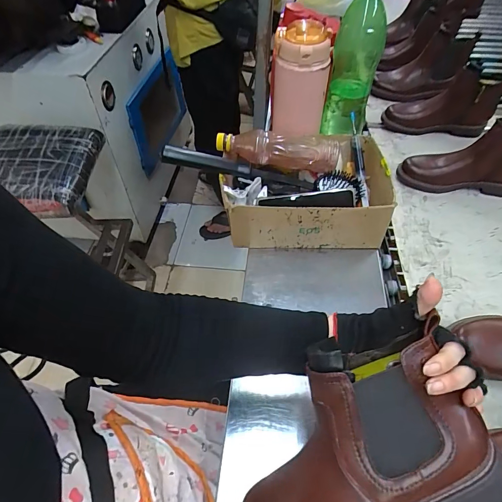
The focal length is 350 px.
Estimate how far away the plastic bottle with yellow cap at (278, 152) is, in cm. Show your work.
Edge pixels: (215, 145), (341, 156)
Actual span ≈ 22.8 cm
Span in the image = √((341 − 215)² + (156 − 145)²) = 126 px
Distance from the camera = focal length × actual span / span in the image = 350 × 22.8 / 126 = 63.3 cm
